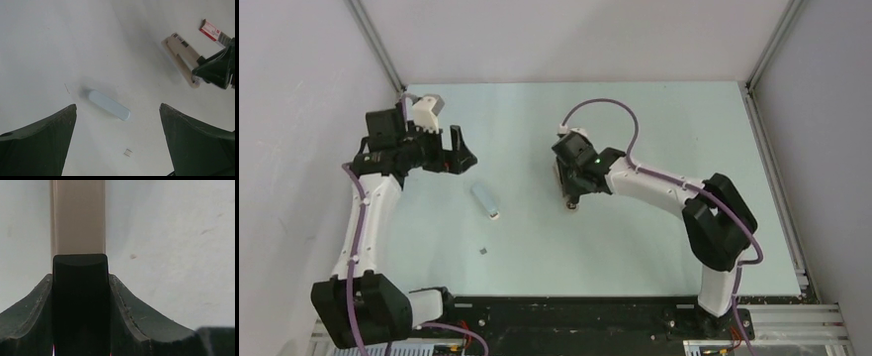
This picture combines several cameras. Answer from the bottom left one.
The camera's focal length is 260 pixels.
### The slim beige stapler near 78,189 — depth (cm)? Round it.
Around 12cm.

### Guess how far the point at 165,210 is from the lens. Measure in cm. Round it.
Around 20cm.

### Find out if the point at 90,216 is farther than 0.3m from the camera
No.

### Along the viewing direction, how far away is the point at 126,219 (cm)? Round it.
Around 21cm.

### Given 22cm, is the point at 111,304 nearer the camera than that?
Yes.

